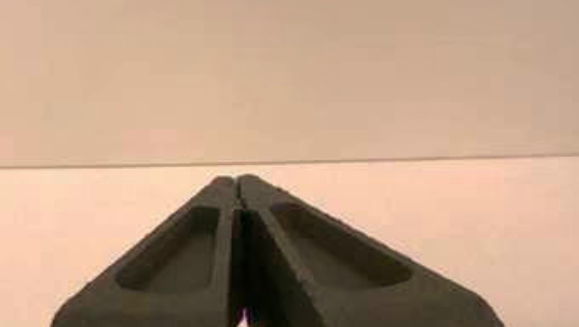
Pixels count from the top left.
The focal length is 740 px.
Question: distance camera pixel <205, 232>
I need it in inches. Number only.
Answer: 4.4

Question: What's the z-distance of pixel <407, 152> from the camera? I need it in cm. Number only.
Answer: 75.2

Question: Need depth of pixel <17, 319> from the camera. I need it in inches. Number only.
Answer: 21.6

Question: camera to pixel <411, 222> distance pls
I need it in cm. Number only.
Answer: 67.0

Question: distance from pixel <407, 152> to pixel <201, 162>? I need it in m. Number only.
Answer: 0.203

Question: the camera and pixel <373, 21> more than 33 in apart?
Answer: no

